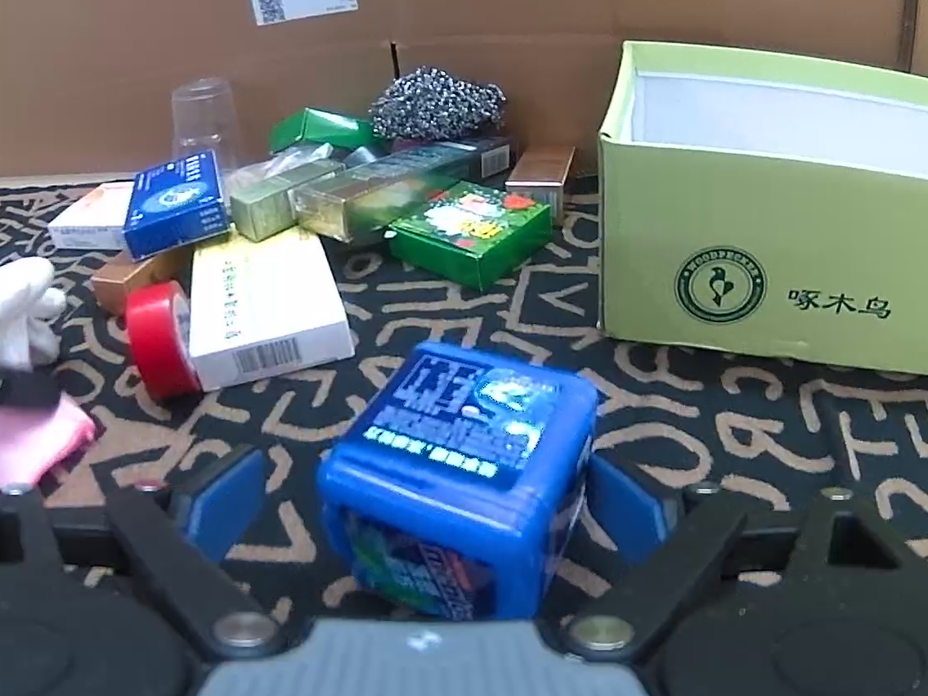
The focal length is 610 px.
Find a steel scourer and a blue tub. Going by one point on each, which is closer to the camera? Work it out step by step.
Steel scourer: pixel (438, 104), depth ~ 33.8 cm
Blue tub: pixel (461, 471), depth ~ 11.3 cm
Comparison: 11.3 < 33.8
Closer to the camera: blue tub
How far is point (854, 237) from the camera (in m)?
0.169
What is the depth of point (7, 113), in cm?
50.3
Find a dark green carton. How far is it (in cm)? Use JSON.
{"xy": [471, 230], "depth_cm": 28.6}
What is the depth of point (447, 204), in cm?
31.0
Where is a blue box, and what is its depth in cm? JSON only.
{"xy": [175, 201], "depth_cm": 29.8}
